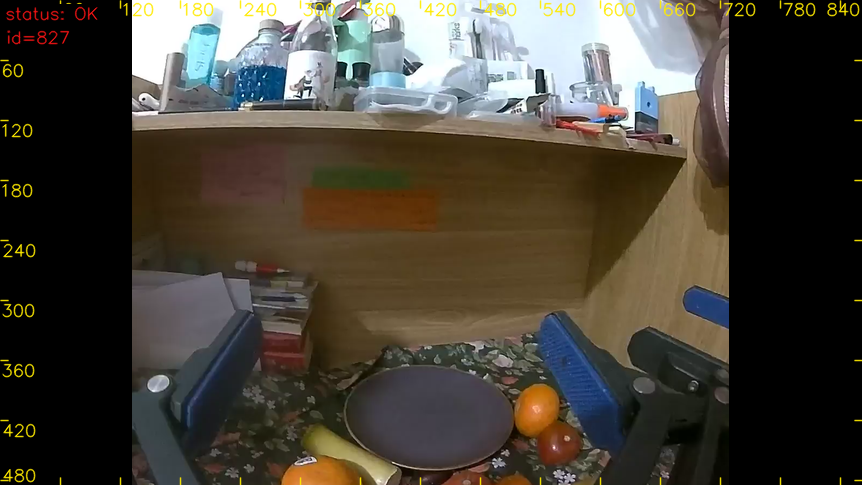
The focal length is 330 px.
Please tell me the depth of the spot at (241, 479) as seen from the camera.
210 mm.
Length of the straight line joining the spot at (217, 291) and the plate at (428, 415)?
My estimate is 297 mm.
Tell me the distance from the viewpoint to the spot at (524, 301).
589 mm or so.
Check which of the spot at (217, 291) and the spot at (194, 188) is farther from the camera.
The spot at (194, 188) is further away.
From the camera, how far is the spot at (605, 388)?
That's 71 mm.
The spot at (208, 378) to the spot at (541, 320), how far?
616 mm or so.
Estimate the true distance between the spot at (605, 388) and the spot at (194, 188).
Approximately 553 mm.
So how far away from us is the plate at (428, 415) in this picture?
364 mm or so.
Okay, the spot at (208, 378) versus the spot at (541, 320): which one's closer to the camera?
Should be the spot at (208, 378).
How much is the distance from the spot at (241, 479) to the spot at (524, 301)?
Approximately 520 mm.
